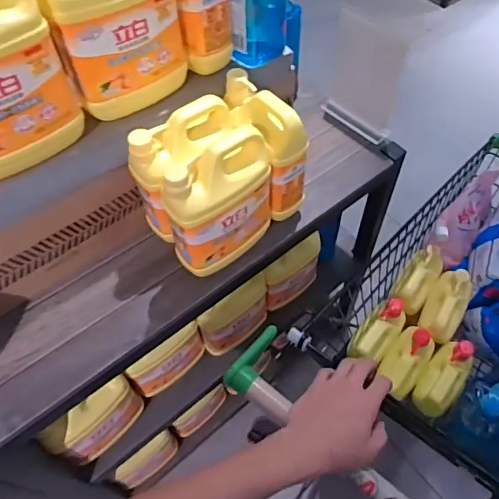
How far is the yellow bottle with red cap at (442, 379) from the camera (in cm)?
87.5
